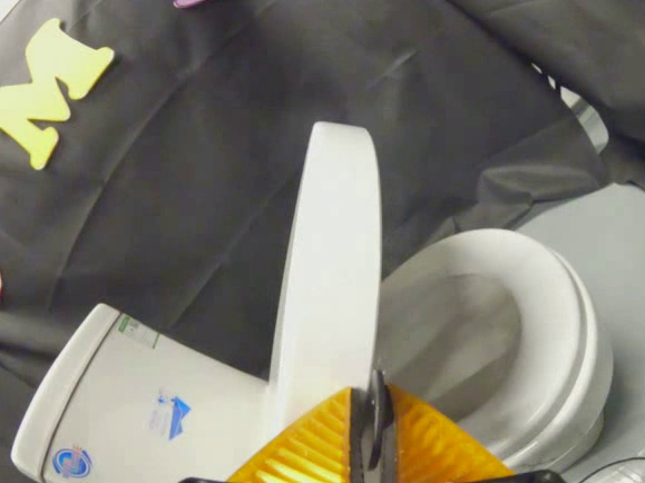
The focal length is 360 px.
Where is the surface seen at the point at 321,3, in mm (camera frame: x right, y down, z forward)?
(-28, -683, 706)

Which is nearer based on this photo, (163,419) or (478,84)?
(163,419)

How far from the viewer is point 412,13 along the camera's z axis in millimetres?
688

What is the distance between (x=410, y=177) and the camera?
37.96 inches

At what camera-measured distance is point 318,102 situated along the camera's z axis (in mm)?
870

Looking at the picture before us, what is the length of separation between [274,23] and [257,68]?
14.8 centimetres

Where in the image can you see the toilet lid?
[328,265]

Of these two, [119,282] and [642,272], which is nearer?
[642,272]

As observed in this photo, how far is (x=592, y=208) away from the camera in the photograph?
757 mm

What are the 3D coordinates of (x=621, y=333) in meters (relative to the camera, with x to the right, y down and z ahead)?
(0.540, 0.194, 0.464)

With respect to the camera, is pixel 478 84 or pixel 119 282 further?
pixel 119 282

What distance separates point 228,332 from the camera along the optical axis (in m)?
1.111

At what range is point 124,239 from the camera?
91.0cm

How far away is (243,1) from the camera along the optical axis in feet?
2.301

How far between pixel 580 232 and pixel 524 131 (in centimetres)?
35.6

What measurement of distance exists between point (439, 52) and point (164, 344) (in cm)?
94.5

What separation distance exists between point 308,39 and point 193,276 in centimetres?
81.3

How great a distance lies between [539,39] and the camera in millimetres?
491
